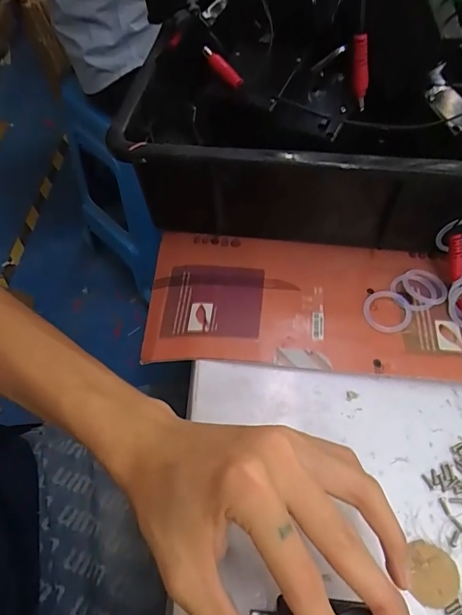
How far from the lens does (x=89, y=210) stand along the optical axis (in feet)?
4.04

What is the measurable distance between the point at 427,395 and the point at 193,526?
180 millimetres

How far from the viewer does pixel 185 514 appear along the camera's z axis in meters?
0.18

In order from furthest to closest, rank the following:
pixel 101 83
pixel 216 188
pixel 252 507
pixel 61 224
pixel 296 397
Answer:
pixel 61 224
pixel 101 83
pixel 216 188
pixel 296 397
pixel 252 507

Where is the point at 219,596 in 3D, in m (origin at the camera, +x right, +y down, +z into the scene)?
(-0.005, 0.116, 0.167)

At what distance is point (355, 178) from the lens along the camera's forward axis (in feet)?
0.95

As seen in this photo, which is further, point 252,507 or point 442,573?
point 442,573

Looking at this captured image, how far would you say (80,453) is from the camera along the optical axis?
435 mm

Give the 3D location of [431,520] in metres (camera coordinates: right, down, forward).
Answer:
(0.114, 0.122, 0.238)

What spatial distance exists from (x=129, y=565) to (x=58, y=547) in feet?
0.23

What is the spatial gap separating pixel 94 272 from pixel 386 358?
3.856 ft

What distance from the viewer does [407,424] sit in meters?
0.27

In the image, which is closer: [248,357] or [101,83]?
[248,357]

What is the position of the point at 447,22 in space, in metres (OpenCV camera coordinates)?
(0.157, -0.206, 0.301)

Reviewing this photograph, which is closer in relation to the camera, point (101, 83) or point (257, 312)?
point (257, 312)

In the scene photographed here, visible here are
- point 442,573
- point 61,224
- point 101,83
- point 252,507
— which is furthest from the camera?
point 61,224

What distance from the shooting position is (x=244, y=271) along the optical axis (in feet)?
1.09

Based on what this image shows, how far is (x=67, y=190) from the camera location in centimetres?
159.4

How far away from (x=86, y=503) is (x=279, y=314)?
274 millimetres

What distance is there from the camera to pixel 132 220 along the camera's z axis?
3.525 feet

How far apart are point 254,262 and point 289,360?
0.09 meters

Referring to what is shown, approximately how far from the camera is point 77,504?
0.40m

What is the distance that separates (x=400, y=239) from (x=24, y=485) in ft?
1.36
